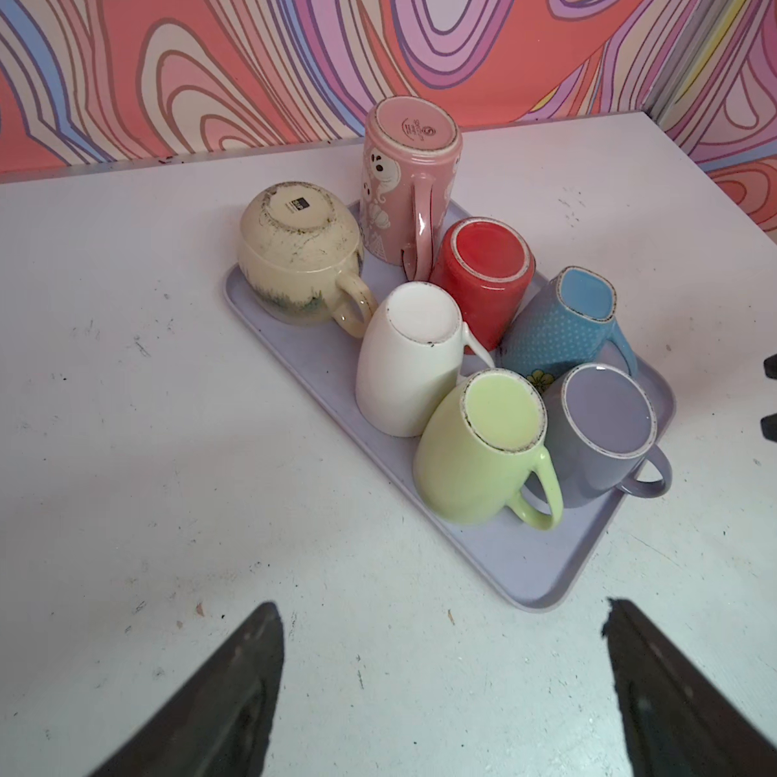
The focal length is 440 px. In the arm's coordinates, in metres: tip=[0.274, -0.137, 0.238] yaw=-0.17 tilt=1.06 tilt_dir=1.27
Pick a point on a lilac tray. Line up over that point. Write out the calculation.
Lilac tray: at (529, 562)
Where the gripper would land: (363, 671)
Gap right in the picture ≈ 0.120 m
Gap up in the picture ≈ 0.066 m
Picture right, in the arm's axes = (cos(yaw), sin(yaw)) = (cos(-0.17), sin(-0.17)) = (0.986, -0.169)
Picture up, in the arm's axes = (-sin(yaw), cos(yaw)) = (0.169, 0.986)
Move = gap right * picture right + gap up * picture up = 0.120 * (0.986, -0.169) + 0.066 * (0.169, 0.986) = (0.129, 0.045) m
Target = tip + move = (0.274, -0.137) + (0.129, 0.045) = (0.403, -0.092) m
Distance to move = sqrt(0.129^2 + 0.045^2) = 0.137 m
Already lined up (within 0.02 m)? 0.137 >= 0.02, so no
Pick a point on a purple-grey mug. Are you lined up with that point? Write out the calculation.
Purple-grey mug: at (603, 419)
Where the gripper would land: (363, 671)
Gap right in the picture ≈ 0.150 m
Gap up in the picture ≈ 0.139 m
Picture right, in the arm's axes = (cos(yaw), sin(yaw)) = (cos(-0.17), sin(-0.17)) = (0.986, -0.169)
Picture up, in the arm's axes = (-sin(yaw), cos(yaw)) = (0.169, 0.986)
Move = gap right * picture right + gap up * picture up = 0.150 * (0.986, -0.169) + 0.139 * (0.169, 0.986) = (0.171, 0.112) m
Target = tip + move = (0.274, -0.137) + (0.171, 0.112) = (0.445, -0.025) m
Distance to move = sqrt(0.171^2 + 0.112^2) = 0.204 m
Lined up (within 0.02 m)? 0.204 >= 0.02, so no
